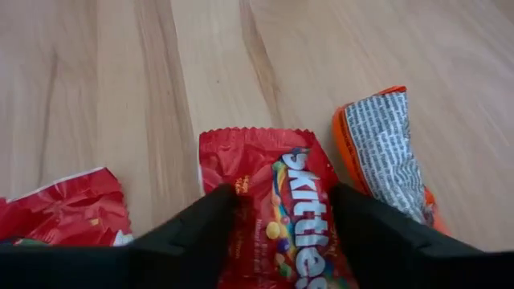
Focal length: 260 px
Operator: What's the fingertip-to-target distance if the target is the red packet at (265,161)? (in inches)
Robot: 0.7
